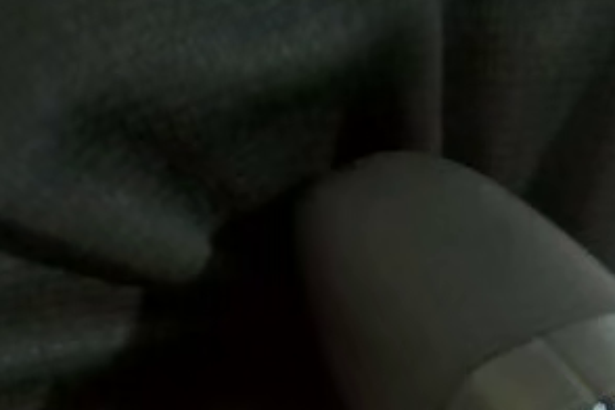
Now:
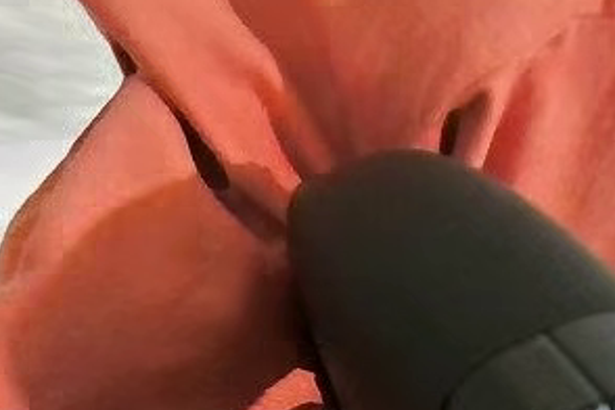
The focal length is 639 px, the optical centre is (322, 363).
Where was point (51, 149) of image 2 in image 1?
out of view
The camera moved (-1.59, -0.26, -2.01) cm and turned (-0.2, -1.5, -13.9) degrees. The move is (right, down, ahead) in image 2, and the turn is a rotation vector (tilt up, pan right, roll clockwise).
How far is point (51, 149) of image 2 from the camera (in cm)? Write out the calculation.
In image 1: out of view, so can't triangulate
Depth: about 121.5 cm
